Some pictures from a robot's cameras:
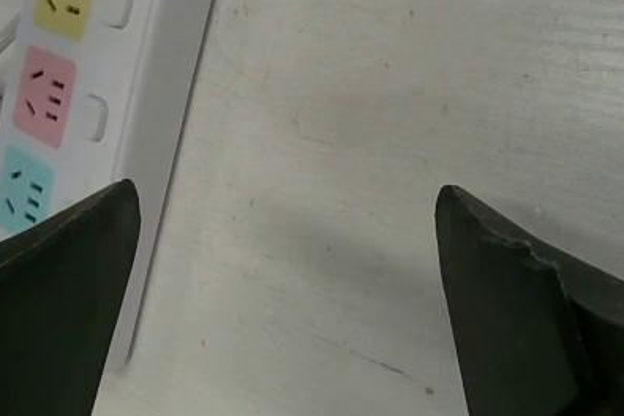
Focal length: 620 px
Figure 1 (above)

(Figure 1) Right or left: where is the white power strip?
left
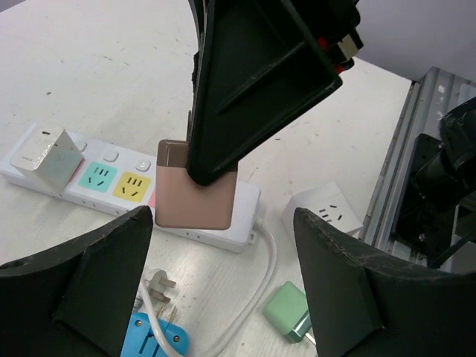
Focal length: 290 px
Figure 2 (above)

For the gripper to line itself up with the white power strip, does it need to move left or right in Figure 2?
left
